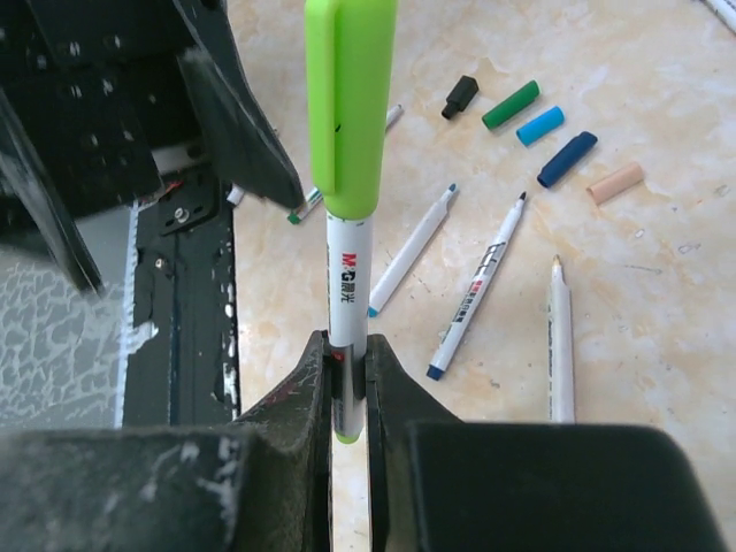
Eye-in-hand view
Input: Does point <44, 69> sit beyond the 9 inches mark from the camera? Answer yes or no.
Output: no
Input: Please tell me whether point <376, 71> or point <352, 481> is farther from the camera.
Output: point <352, 481>
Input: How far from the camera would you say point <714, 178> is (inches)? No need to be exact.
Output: 10 inches
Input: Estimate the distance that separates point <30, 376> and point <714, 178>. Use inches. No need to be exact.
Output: 24 inches
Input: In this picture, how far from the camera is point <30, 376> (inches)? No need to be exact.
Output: 18 inches
